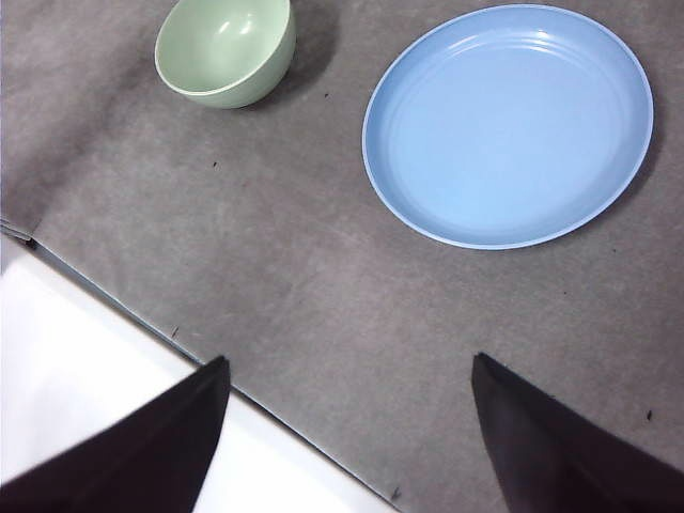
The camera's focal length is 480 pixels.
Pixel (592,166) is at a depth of 34 cm.
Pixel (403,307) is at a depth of 35 cm.
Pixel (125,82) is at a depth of 53 cm.
